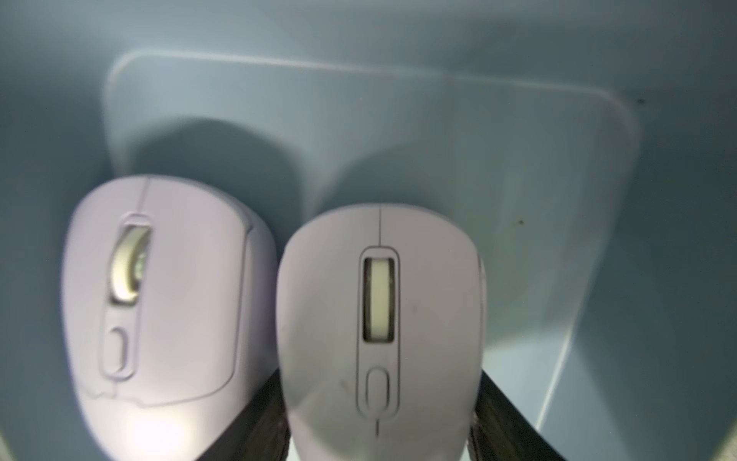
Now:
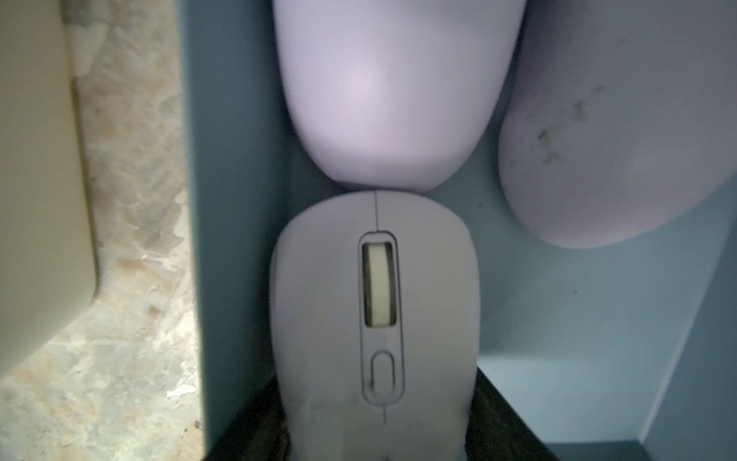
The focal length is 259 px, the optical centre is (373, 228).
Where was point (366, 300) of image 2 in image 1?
moved
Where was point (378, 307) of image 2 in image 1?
moved
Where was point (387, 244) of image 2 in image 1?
moved
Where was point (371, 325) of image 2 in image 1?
moved
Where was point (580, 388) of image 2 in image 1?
out of view
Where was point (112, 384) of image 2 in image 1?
out of view
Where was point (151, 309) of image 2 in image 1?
out of view
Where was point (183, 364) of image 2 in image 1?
out of view
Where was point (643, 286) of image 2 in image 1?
out of view
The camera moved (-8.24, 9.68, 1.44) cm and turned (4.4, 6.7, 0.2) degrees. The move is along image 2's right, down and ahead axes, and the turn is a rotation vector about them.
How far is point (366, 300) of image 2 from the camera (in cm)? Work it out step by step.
In image 1: it moved, so can't triangulate
Depth ~ 6.9 cm
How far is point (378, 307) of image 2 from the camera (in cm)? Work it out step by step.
In image 1: it moved, so can't triangulate
Depth ~ 6.9 cm
